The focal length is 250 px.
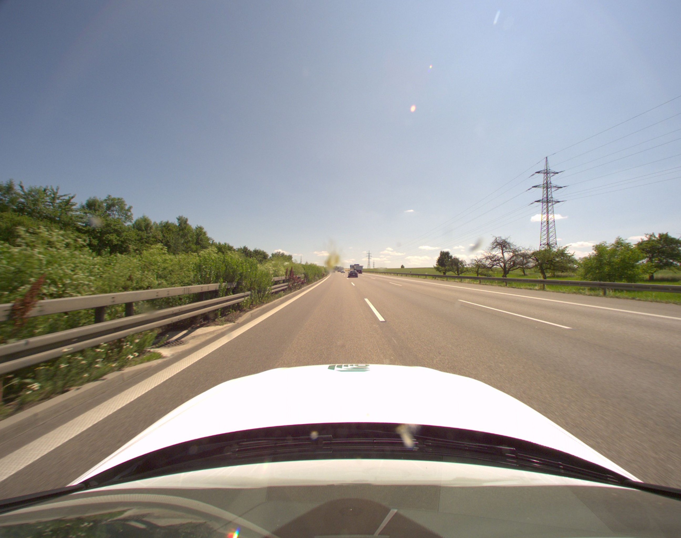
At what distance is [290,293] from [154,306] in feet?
33.6

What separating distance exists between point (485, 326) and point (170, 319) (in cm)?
742

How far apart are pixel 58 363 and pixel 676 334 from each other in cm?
1118

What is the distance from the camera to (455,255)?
6728 centimetres

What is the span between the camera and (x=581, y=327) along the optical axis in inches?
246

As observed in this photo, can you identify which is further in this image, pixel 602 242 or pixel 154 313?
pixel 602 242

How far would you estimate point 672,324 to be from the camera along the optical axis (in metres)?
6.49

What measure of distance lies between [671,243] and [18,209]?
203 ft

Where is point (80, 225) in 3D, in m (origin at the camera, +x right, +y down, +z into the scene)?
(-31.34, -4.86, 30.16)

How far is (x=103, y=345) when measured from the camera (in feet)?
13.1

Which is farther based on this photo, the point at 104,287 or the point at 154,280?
the point at 154,280

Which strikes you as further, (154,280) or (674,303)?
(674,303)

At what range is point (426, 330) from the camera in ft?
20.4

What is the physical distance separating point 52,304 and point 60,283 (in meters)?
2.30

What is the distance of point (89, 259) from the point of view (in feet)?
16.8

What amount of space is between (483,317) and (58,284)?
1003 centimetres

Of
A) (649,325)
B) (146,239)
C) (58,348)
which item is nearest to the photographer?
(58,348)

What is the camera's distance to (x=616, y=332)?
571 centimetres

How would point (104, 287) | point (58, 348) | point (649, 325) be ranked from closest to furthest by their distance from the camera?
point (58, 348)
point (104, 287)
point (649, 325)

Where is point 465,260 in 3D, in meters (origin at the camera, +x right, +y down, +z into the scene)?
(31.21, -1.85, 66.00)

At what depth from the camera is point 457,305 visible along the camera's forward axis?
33.3ft

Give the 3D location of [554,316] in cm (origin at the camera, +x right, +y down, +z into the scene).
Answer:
(636, 146, 774)

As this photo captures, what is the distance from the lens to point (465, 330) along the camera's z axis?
6.06 meters
